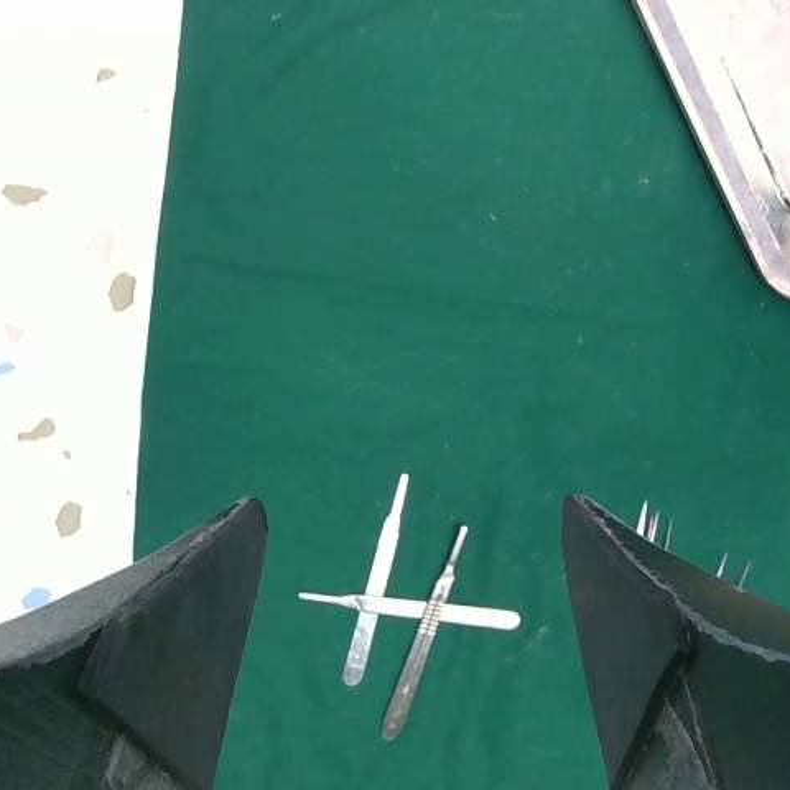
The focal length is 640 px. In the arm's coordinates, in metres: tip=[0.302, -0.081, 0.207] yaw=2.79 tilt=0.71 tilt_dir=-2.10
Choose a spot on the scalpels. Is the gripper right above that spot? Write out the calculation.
Scalpels: at (407, 608)
Where the gripper would land: (374, 393)
Error right in the picture ≈ 0.016 m
Error up in the picture ≈ -0.122 m
Picture right, in the arm's axes = (cos(yaw), sin(yaw)) = (cos(2.79), sin(2.79)) = (-0.939, 0.344)
Picture up, in the arm's axes = (-sin(yaw), cos(yaw)) = (-0.344, -0.939)
Move = error right · picture right + error up · picture up = 0.016 · (-0.939, 0.344) + (-0.122) · (-0.344, -0.939) = (0.027, 0.120) m
New position = tip + move = (0.302, -0.081) + (0.027, 0.120) = (0.329, 0.039) m
Distance to move = √(0.027² + 0.120²) = 0.123 m
Lined up (within 0.02 m)? 0.123 ≥ 0.02, so no
